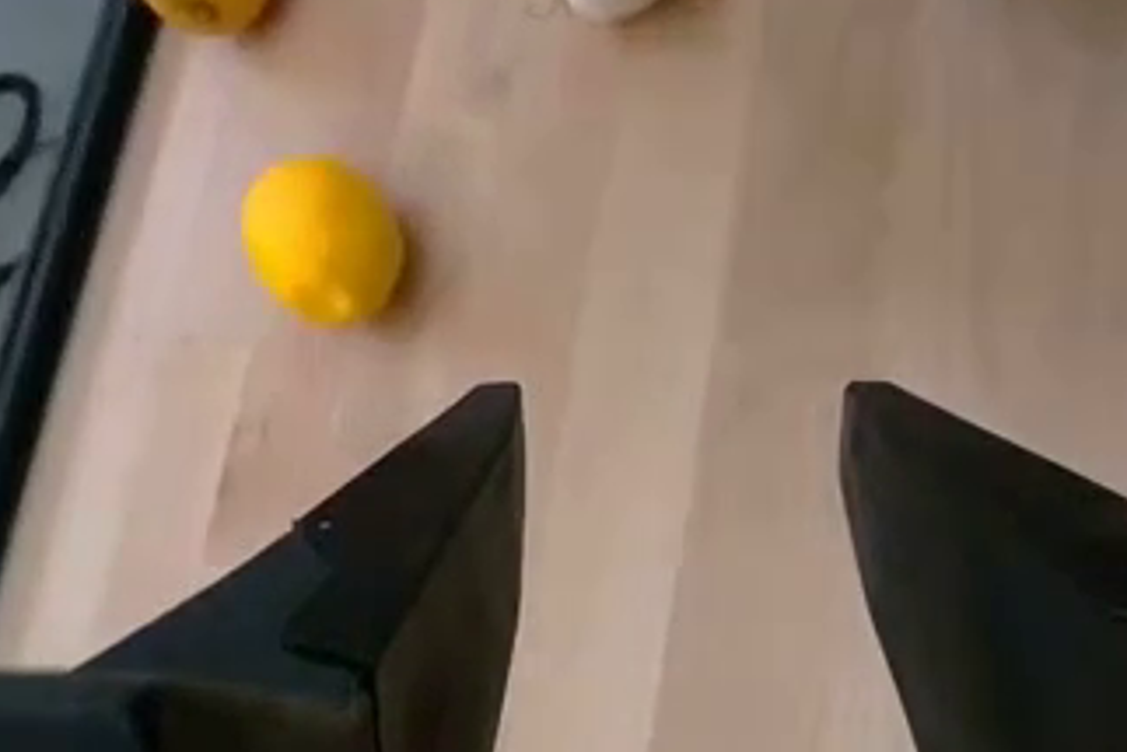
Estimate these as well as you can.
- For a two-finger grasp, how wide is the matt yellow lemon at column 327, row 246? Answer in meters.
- 0.061 meters
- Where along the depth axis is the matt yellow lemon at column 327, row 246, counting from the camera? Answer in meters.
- 0.369 meters
